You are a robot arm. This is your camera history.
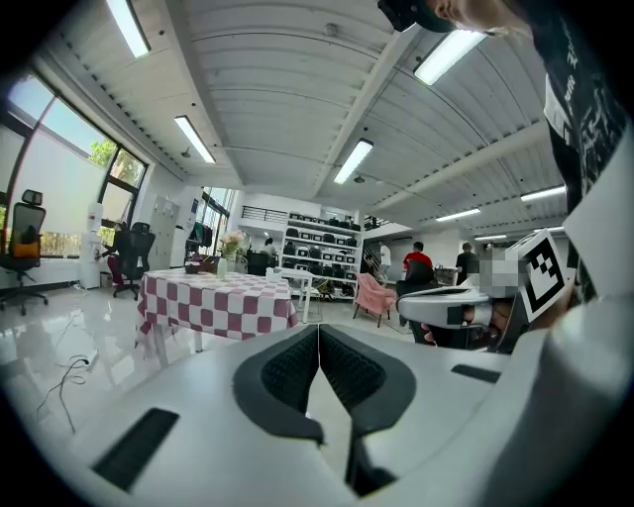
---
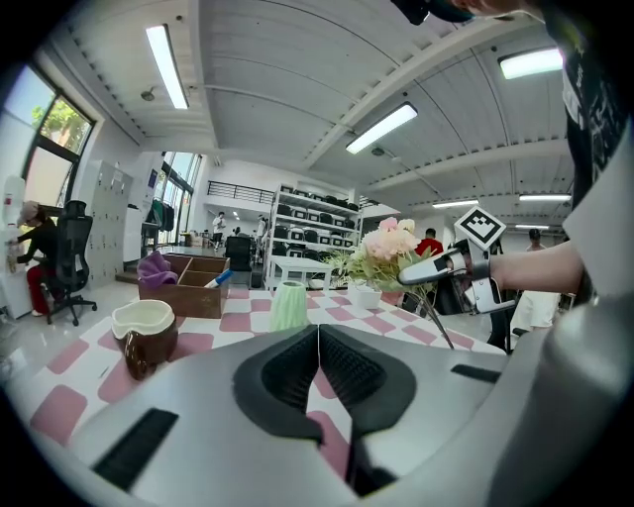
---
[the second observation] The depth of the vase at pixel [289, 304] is 0.6ft.
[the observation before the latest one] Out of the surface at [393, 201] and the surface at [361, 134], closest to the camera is the surface at [361, 134].
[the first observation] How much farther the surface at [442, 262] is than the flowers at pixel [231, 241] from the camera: 12.0ft.
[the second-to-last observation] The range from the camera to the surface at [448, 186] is 8.1ft.
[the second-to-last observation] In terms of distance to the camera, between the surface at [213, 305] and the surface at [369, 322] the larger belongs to the surface at [369, 322].
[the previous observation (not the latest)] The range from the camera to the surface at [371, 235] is 19.0ft.
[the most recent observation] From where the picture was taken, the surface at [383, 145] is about 7.1ft away.
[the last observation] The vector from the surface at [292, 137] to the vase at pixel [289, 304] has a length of 10.1ft.
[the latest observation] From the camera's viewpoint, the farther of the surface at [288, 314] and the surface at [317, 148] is the surface at [317, 148].
